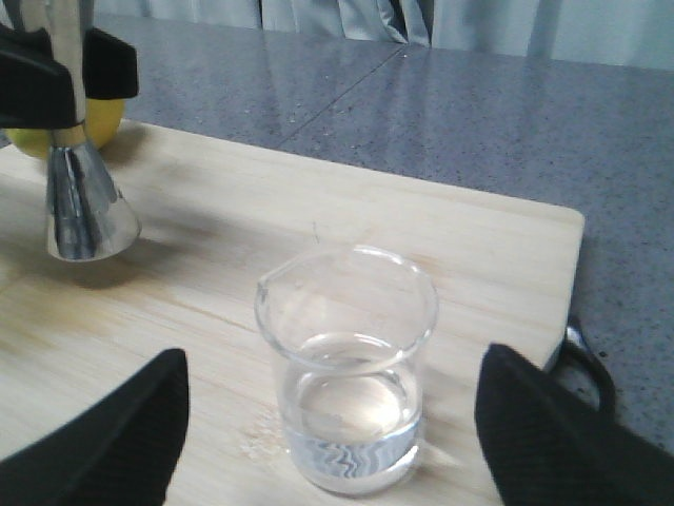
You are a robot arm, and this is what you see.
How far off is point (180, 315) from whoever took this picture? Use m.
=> ~0.22 metres.
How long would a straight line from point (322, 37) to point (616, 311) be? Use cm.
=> ~51 centimetres.
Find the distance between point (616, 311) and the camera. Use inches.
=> ~9 inches.
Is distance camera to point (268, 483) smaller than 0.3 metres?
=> Yes.
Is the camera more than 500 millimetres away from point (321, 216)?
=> No.
